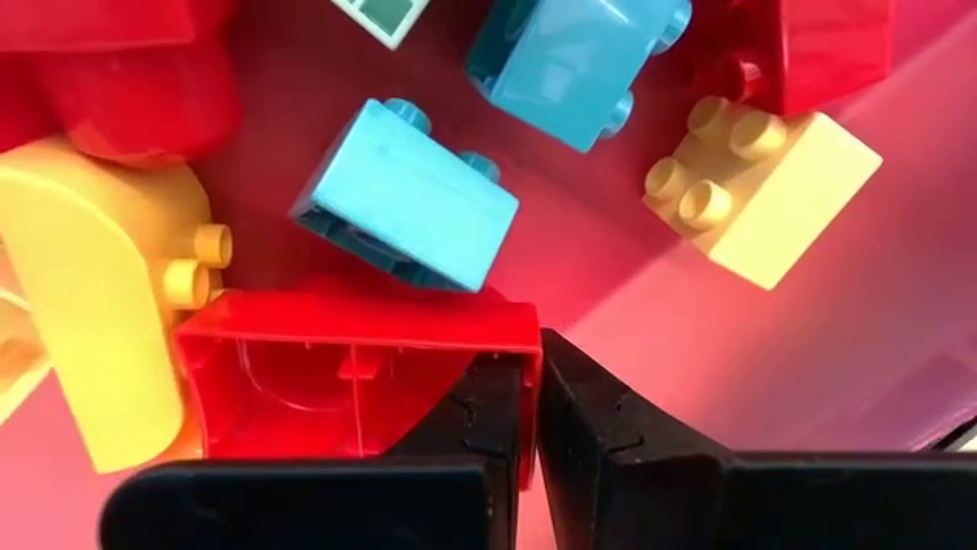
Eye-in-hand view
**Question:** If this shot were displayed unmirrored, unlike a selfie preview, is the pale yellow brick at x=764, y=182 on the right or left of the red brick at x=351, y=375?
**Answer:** right

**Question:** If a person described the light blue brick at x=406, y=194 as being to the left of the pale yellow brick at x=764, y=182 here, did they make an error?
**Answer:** no

